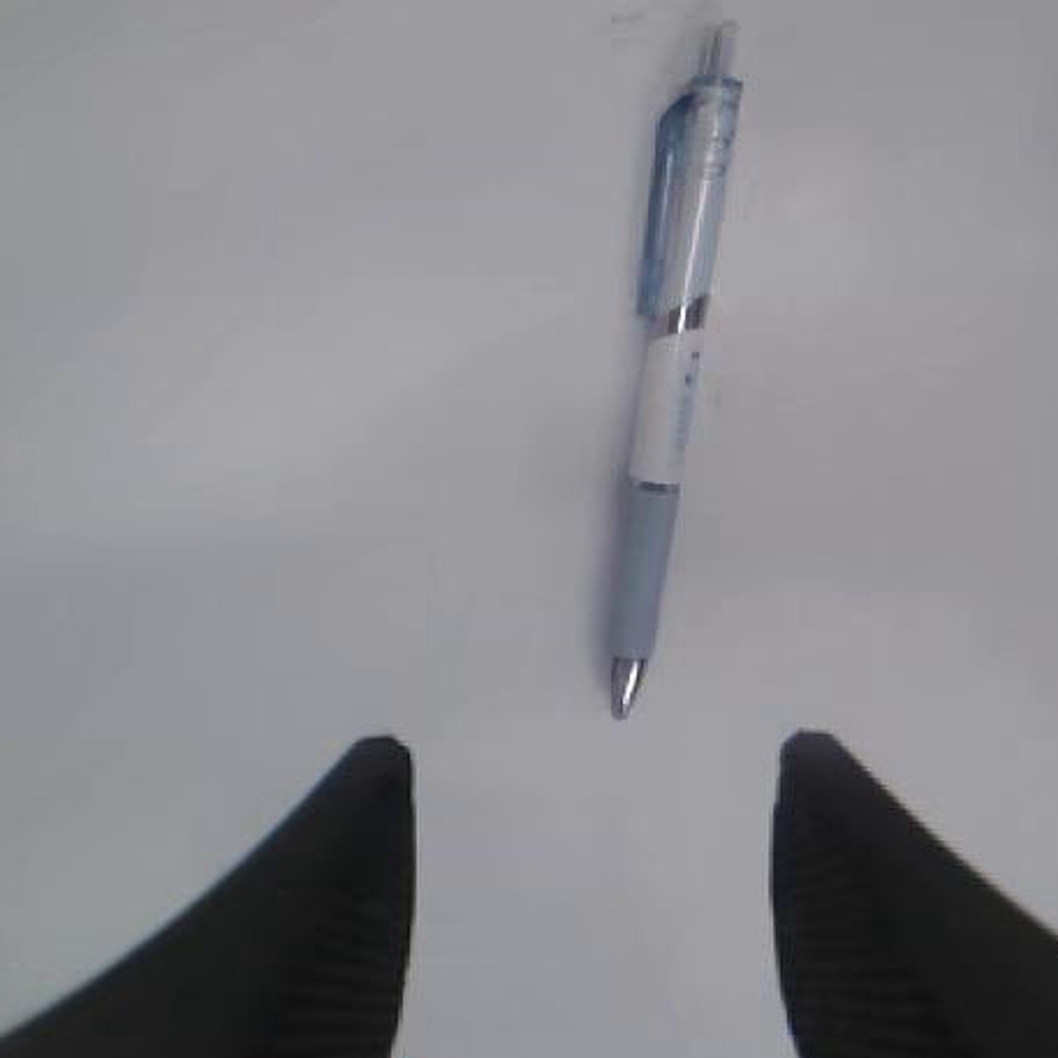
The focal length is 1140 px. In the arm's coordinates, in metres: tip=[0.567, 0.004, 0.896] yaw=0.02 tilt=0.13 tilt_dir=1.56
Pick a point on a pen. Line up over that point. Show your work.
Pen: pixel (667, 371)
Where the gripper would land: (586, 515)
Gap right in the picture ≈ 0.017 m
Gap up in the picture ≈ 0.033 m
Picture right, in the arm's axes = (cos(yaw), sin(yaw)) = (cos(0.02), sin(0.02)) = (1.000, 0.020)
Picture up, in the arm's axes = (-sin(yaw), cos(yaw)) = (-0.020, 1.000)
Move = gap right · picture right + gap up · picture up = 0.017 · (1.000, 0.020) + 0.033 · (-0.020, 1.000) = (0.016, 0.033) m
New position = tip + move = (0.567, 0.004) + (0.016, 0.033) = (0.583, 0.037) m
Distance to move = √(0.016² + 0.033²) = 0.037 m
Lined up to begin with (within 0.02 m)? 0.037 ≥ 0.02, so no
